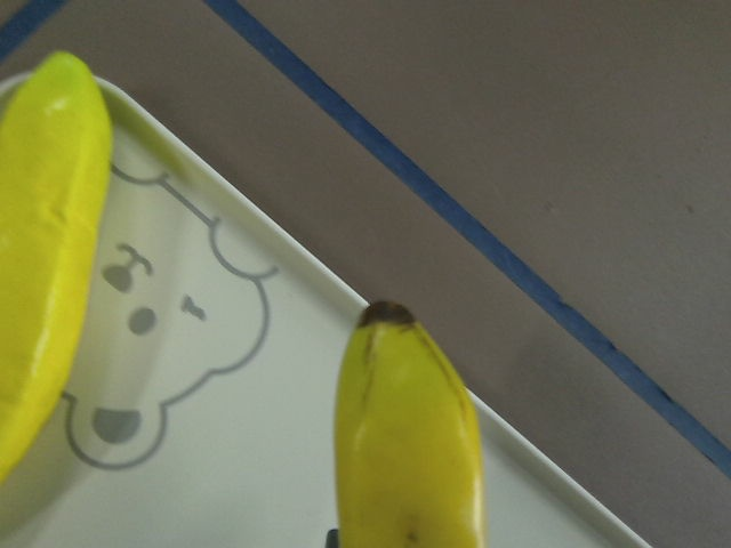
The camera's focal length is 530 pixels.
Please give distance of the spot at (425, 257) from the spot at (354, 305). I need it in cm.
3.8

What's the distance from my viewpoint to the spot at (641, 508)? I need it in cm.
22.8

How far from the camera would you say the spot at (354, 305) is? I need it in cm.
21.1

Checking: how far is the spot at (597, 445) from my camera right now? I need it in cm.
22.8

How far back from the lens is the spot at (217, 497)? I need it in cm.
19.9

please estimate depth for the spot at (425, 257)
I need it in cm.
22.5

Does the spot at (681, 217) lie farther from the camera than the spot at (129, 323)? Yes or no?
Yes

